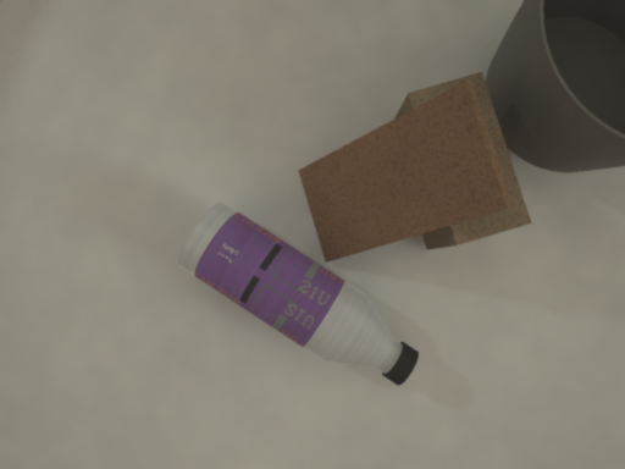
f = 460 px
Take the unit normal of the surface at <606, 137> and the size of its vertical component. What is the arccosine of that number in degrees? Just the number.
87
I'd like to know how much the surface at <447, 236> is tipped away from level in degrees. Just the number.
89
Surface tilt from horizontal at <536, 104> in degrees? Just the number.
85
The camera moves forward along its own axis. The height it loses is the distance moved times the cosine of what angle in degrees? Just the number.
4
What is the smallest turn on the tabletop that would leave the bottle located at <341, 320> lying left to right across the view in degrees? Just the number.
33
